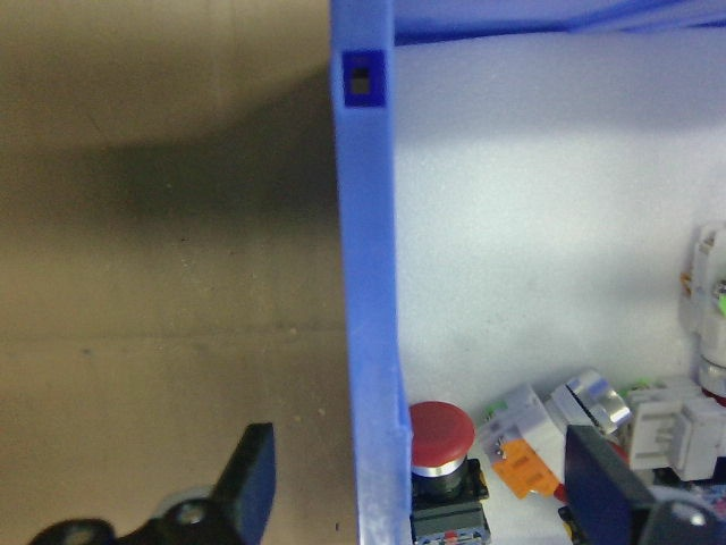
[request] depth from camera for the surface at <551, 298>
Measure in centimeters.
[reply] About 26.1 centimeters.
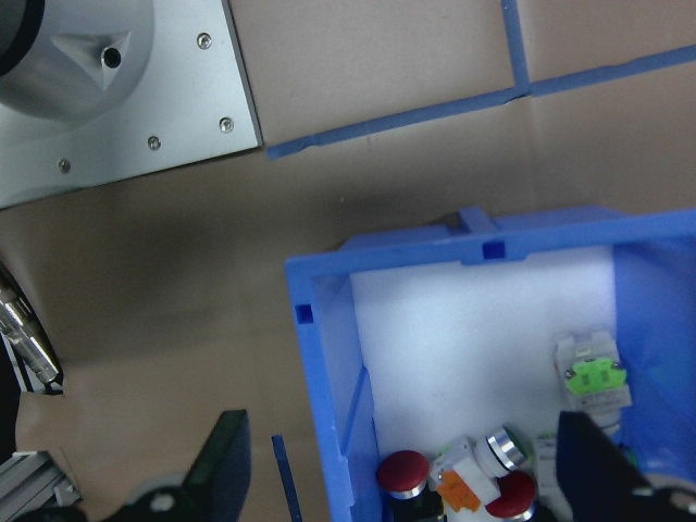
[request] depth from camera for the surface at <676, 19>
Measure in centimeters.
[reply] About 32.2 centimeters.
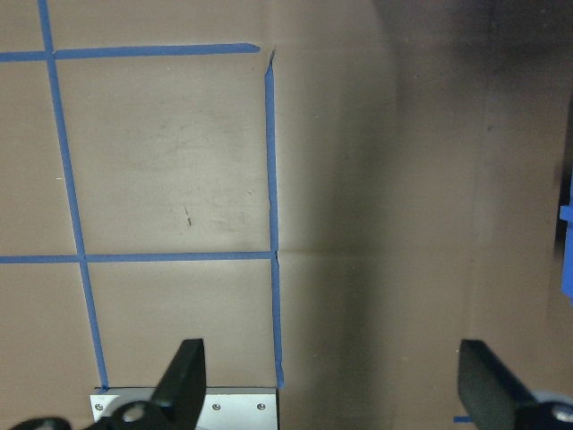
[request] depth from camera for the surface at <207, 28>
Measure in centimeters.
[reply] About 44.0 centimeters.
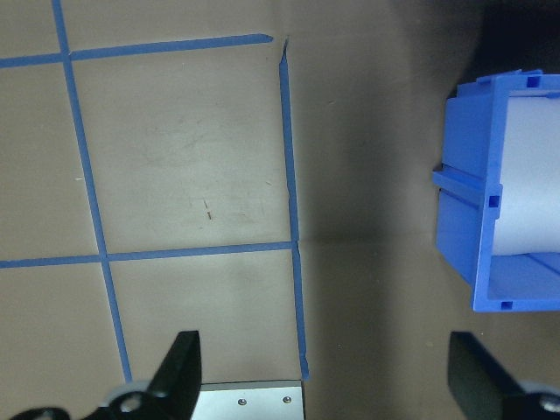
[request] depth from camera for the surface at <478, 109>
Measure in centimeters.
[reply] About 37.1 centimeters.
